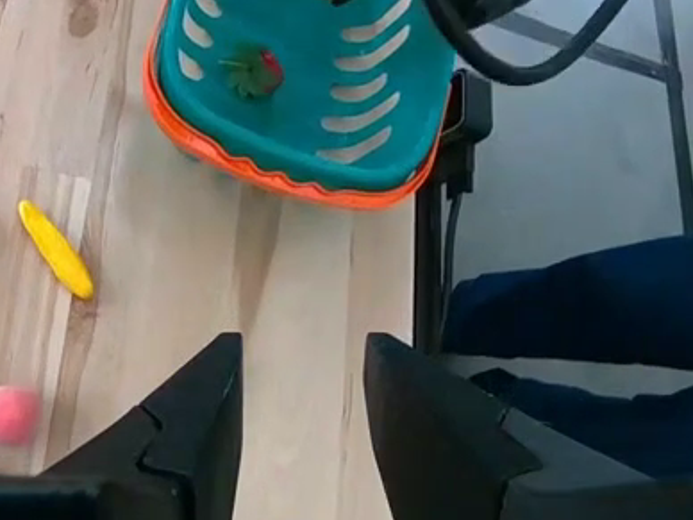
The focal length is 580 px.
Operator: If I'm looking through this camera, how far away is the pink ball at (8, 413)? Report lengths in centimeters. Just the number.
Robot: 27.2
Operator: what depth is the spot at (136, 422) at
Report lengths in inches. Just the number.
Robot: 2.6
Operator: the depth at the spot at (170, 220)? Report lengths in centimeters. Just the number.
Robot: 35.3
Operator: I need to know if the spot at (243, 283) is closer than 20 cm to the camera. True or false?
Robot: False
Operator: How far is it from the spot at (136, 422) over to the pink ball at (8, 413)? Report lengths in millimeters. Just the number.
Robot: 260
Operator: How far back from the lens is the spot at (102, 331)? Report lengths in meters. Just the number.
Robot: 0.320
